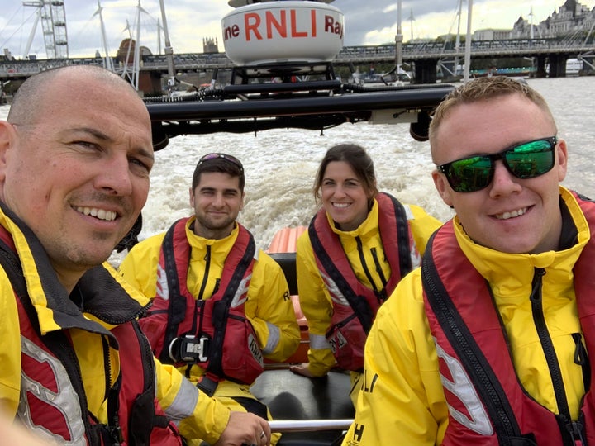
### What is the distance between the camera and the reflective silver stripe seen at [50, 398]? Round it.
78 cm

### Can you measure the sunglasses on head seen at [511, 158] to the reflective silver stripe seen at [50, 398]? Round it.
68 cm

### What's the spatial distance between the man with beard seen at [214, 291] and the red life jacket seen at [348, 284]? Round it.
32 cm

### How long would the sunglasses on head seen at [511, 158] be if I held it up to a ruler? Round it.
15 cm

